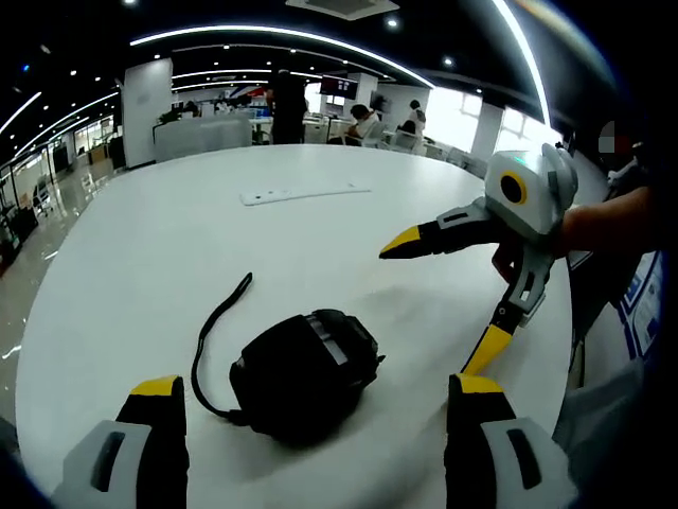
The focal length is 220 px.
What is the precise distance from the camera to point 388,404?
0.153 meters

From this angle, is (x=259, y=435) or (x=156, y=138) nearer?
(x=259, y=435)

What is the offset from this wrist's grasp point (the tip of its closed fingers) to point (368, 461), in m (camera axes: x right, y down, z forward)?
(0.025, 0.079, 0.000)

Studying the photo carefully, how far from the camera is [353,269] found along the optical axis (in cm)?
27.3

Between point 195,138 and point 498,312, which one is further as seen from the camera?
point 195,138

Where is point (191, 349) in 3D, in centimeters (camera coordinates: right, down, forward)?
(-12.2, 7.1, 16.5)

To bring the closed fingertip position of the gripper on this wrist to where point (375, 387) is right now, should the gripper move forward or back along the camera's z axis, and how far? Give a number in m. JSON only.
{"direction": "forward", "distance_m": 0.049}

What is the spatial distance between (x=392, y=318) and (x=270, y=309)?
0.124m

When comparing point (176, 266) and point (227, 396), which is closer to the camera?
point (227, 396)

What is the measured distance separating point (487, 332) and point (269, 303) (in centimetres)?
19.9

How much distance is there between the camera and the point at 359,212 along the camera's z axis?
39.7cm

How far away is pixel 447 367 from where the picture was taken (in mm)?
180

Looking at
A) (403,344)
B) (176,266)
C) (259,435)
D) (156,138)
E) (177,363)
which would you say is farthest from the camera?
(156,138)

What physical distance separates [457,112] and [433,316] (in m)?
5.778

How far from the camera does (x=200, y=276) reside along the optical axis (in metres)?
0.234

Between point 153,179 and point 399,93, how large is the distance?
6.762m

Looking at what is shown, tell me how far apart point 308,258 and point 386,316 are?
0.390 ft

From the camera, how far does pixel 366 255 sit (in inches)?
11.80

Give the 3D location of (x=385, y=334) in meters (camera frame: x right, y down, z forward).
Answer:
(0.055, 0.063, 0.206)

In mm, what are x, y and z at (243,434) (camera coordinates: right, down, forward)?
(-61, 119, 122)

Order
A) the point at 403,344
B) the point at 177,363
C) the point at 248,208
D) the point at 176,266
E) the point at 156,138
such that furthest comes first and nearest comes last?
1. the point at 156,138
2. the point at 248,208
3. the point at 176,266
4. the point at 403,344
5. the point at 177,363

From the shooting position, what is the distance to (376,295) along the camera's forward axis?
0.803ft

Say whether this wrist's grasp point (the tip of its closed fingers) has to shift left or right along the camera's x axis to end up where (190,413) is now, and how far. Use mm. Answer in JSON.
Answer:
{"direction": "left", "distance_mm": 110}

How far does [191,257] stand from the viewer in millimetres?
256

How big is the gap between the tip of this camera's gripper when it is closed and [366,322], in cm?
10.4

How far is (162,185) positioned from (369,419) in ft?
2.170

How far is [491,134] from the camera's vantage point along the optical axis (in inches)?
122.69
